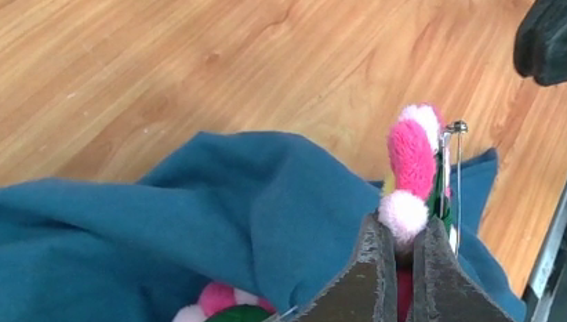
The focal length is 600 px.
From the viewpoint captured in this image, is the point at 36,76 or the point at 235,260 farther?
the point at 36,76

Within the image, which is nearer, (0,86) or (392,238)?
(392,238)

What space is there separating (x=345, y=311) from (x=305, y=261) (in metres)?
0.15

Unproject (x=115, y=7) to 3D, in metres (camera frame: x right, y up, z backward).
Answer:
(-0.094, 0.089, -0.372)

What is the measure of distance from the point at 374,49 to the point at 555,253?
205 millimetres

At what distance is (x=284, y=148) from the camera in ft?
0.88

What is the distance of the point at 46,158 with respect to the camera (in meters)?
0.33

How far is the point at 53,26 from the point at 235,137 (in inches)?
5.57

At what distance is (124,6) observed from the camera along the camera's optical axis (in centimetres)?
37.4

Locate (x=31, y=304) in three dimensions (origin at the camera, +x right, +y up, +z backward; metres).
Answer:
(-0.095, -0.056, -0.256)

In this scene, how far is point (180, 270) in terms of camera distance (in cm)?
26.6

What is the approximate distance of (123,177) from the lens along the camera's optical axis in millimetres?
337

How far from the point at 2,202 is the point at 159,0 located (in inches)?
6.65

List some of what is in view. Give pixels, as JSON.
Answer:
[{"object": "thin metal pin", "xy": [458, 191]}]

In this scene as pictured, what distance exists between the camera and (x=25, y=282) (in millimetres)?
252

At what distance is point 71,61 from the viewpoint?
35.1 cm

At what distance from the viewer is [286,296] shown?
9.01 inches

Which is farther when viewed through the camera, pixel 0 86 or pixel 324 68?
pixel 324 68
